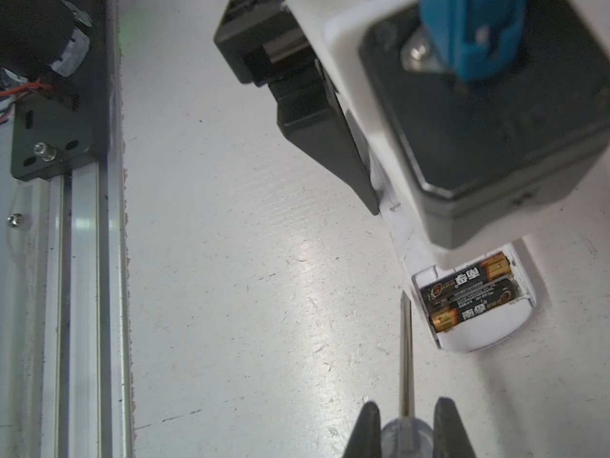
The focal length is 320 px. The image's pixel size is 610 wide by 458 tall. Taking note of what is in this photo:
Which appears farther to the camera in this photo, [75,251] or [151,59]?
[151,59]

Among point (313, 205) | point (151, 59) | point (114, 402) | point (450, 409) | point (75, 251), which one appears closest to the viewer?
point (450, 409)

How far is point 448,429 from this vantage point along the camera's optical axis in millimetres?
67

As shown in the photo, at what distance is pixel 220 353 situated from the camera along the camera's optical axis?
0.679 feet

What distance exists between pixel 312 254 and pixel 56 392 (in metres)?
0.183

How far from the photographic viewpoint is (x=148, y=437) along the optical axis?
213 millimetres

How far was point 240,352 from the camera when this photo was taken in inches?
7.94

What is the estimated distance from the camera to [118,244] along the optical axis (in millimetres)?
264

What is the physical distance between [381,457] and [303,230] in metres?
0.143

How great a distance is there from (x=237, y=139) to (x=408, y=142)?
0.212m

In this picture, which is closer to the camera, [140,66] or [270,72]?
[270,72]

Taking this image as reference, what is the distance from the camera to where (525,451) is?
0.125m

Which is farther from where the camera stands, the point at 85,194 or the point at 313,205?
the point at 85,194

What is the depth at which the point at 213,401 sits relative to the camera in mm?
201

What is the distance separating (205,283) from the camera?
8.86 inches

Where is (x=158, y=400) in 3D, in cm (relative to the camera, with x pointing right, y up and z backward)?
(-8.1, -9.5, -21.7)

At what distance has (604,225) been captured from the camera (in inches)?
5.18

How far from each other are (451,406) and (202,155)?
22.7 cm

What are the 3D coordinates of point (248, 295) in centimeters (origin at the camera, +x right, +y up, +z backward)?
(-3.1, -3.8, -20.9)

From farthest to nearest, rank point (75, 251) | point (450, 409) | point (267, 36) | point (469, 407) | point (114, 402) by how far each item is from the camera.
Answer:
point (75, 251)
point (114, 402)
point (469, 407)
point (267, 36)
point (450, 409)

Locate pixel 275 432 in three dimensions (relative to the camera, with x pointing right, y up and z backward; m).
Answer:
(-0.015, -0.103, -0.180)

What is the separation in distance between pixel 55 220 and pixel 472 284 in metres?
0.297
